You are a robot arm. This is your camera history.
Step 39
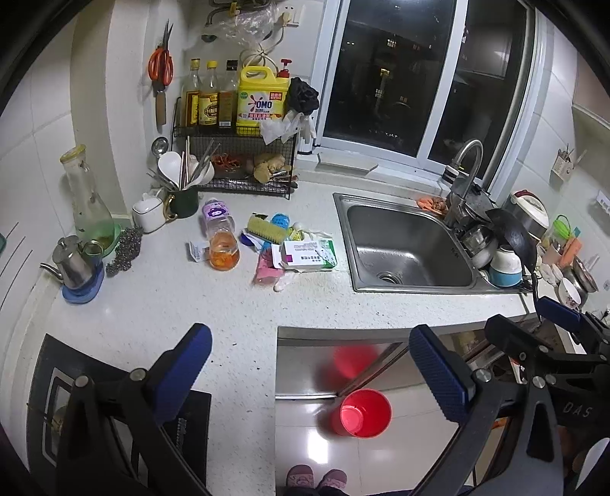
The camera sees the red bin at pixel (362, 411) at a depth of 85.5 cm.
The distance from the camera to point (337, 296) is 45.7 cm.
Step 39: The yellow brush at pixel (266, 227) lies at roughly 49.9 cm from the camera.
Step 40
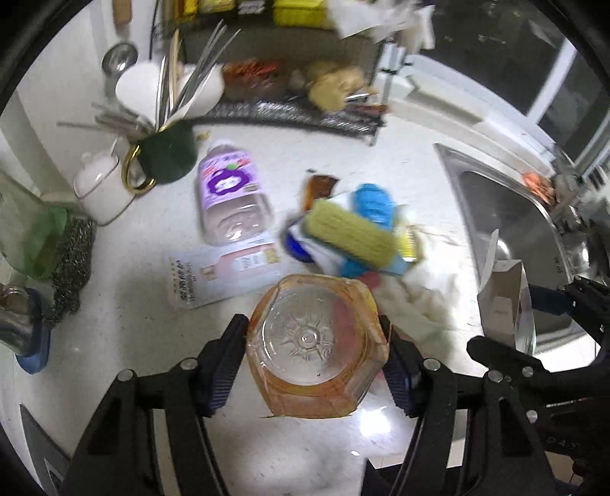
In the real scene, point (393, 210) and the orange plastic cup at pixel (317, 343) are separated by 18.6 cm, point to point.
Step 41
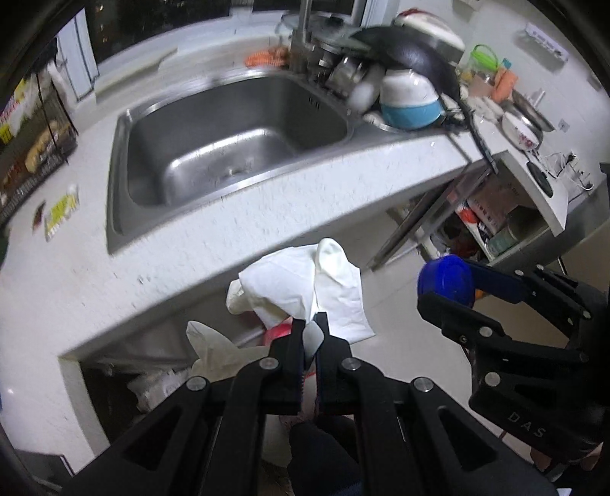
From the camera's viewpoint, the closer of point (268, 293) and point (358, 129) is point (268, 293).
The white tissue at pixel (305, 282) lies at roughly 12.0 cm from the camera.
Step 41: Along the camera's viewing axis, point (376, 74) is 35.4 cm out.
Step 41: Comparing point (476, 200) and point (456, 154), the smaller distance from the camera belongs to point (456, 154).
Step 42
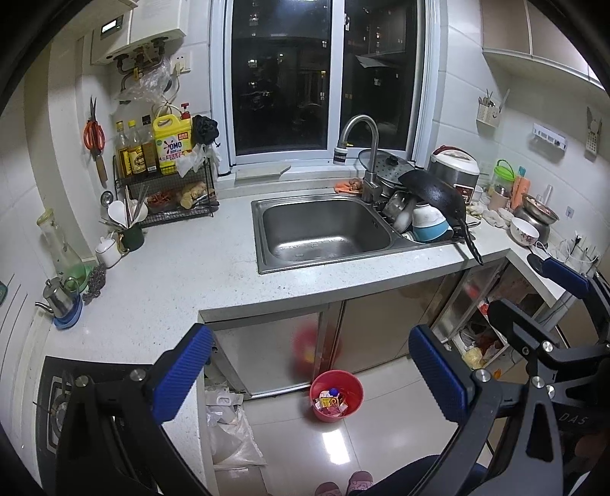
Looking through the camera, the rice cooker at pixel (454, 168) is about 78.7 cm away.
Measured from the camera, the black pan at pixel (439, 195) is 66.2 cm away.
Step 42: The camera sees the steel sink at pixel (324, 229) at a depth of 97.0 cm.
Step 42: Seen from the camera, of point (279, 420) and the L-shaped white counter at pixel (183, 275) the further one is point (279, 420).
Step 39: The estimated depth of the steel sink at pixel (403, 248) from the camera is 86.7 cm.
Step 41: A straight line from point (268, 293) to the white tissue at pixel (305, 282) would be 2.0 cm long.
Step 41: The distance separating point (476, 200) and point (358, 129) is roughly 72.1 cm.
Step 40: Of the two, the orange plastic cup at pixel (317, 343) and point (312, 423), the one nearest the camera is the orange plastic cup at pixel (317, 343).
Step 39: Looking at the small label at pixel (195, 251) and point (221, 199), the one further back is point (221, 199).
